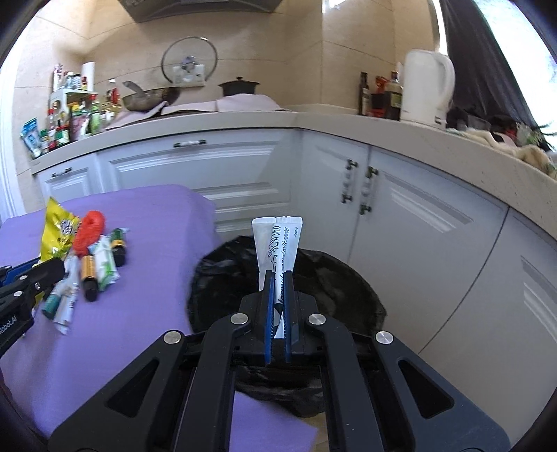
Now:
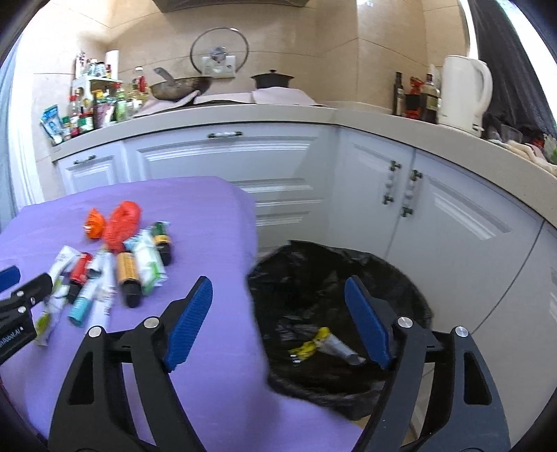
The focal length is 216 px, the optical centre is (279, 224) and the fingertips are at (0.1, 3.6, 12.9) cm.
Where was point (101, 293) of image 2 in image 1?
[67, 290]
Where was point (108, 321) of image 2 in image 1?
[72, 313]
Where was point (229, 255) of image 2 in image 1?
[175, 255]
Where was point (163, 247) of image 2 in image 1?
[117, 249]
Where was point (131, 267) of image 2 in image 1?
[91, 267]
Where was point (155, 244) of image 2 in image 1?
[111, 248]
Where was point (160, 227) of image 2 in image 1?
[118, 233]
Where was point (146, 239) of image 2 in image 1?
[104, 243]
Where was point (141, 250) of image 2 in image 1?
[99, 252]
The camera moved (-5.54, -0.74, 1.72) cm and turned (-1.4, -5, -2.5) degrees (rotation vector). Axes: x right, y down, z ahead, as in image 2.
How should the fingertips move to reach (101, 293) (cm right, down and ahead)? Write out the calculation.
Same point in image 1: (67, 290)
Lens distortion: too large to triangulate
Depth ≈ 15.2 cm
Right of the camera ≈ -17.9 cm
Down from the camera ≈ 7.0 cm
Offset = (right, down, depth) − fingertips = (-17.9, 7.0, 15.2) − (0.1, 3.6, 12.9) = (-18.0, 3.4, 2.3) cm
Between the fingers? no
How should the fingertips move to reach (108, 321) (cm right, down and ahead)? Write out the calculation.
Same point in image 1: (72, 313)
Lens distortion: too large to triangulate
Depth ≈ 13.9 cm
Right of the camera ≈ -16.1 cm
Down from the camera ≈ 9.2 cm
Offset = (right, down, depth) − fingertips = (-16.1, 9.2, 13.9) − (0.1, 3.6, 12.9) = (-16.2, 5.6, 1.0) cm
Between the fingers? no
